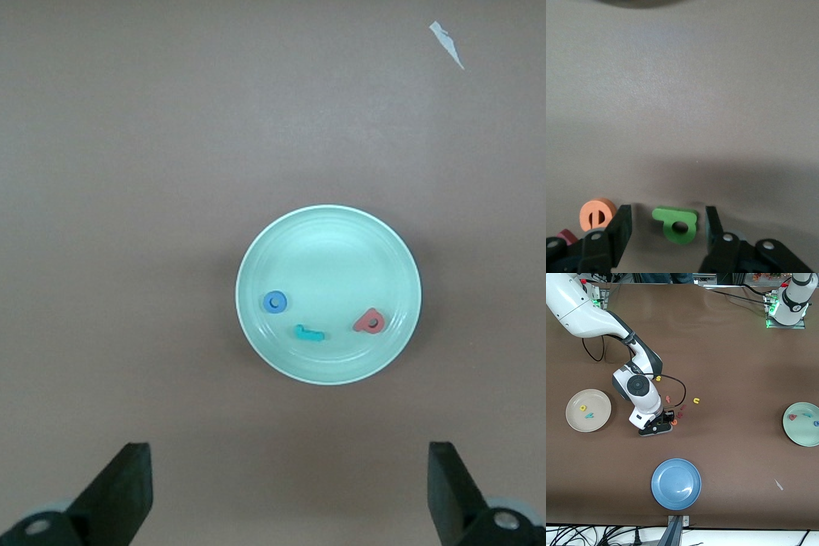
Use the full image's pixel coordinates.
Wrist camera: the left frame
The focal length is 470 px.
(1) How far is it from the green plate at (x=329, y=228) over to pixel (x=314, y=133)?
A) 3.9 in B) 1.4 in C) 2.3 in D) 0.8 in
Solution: A) 3.9 in
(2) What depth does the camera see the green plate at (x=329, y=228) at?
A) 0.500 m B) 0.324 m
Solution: A) 0.500 m
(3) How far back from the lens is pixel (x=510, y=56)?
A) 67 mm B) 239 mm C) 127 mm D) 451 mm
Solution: D) 451 mm
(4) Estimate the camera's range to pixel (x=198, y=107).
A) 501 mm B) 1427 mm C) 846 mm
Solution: A) 501 mm
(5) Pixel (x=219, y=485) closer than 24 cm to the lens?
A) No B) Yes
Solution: A) No
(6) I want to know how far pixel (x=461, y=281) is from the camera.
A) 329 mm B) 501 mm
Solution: B) 501 mm
